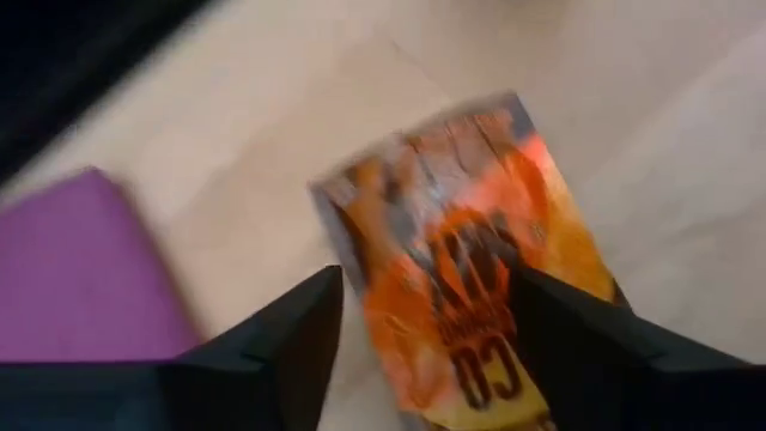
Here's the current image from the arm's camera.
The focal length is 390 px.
Input: Relative to my fingertips, how far to the side is the shiny orange packet at x=467, y=204 (centimetres)?
Output: 1.2 cm to the right.
Input: My hand camera: how far up or down to the shiny orange packet at x=467, y=204 from my aim?
A) 2.3 cm up
B) 2.3 cm down
Output: A
